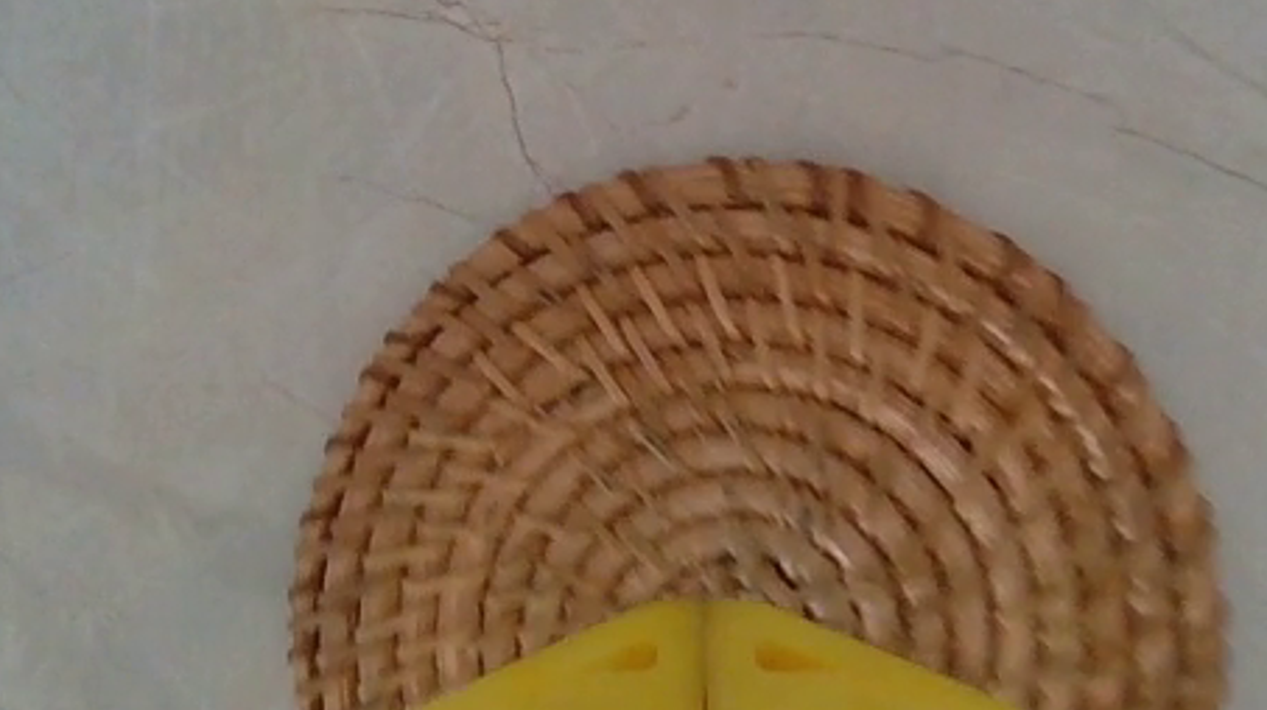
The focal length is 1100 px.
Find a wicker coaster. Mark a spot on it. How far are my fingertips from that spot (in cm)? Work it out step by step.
Where the fingertips would meet: pixel (706, 662), depth ≈ 9.3 cm
Wicker coaster: pixel (784, 384), depth ≈ 12.4 cm
Ahead = object depth - fingertip depth = 12.4 - 9.3 = 3.1 cm
Right of the fingertips ≈ 0.9 cm
Down from the fingertips ≈ -2.0 cm
Straight-line distance = √(ahead² + right² + down²) = √(3.1² + 0.9² + (-2.0)²) = 3.8 cm
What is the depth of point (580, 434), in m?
0.126
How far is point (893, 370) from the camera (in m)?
0.124
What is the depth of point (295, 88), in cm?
13.4
